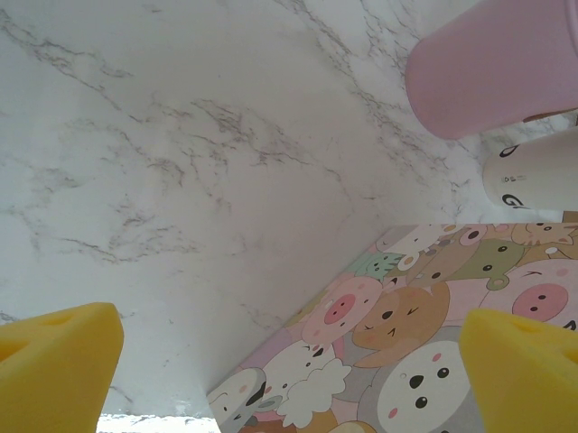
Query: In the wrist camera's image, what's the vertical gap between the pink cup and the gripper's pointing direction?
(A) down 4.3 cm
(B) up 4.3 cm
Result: B
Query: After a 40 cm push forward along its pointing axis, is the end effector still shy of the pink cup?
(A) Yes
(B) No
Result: B
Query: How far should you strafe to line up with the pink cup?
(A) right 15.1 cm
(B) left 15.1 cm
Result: A
